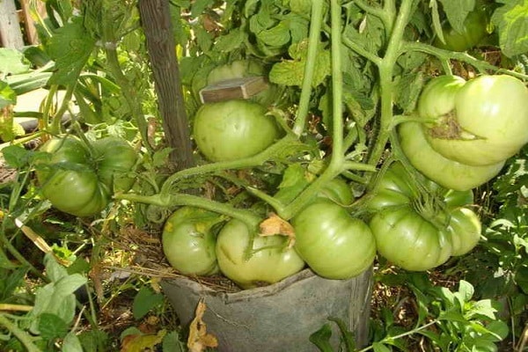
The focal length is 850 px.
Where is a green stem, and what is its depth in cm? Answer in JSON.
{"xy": [197, 203], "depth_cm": 84.6}
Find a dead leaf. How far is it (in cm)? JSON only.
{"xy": [278, 228], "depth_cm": 78.9}
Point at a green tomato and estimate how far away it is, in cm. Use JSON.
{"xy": [420, 220], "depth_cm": 86.0}
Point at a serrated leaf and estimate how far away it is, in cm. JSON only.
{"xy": [69, 51], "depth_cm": 86.6}
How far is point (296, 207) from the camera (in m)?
0.80
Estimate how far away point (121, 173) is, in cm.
95.4
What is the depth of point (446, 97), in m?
0.76
